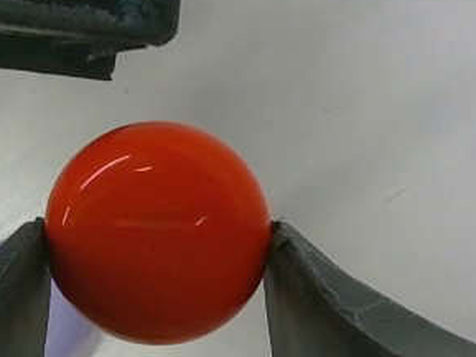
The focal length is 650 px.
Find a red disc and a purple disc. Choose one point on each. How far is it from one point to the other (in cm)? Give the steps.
Red disc: at (158, 217), depth ~ 12.9 cm
Purple disc: at (71, 341), depth ~ 22.0 cm
Offset in the image plane ~ 5.9 cm
Depth offset = 22.0 - 12.9 = 9.1 cm
Total distance = sqrt(offset in the image plane**2 + depth offset**2) = sqrt(5.9**2 + 9.1**2) = 10.8 cm
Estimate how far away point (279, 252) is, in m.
0.130
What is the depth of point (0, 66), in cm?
17.2
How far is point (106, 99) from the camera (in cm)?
24.7
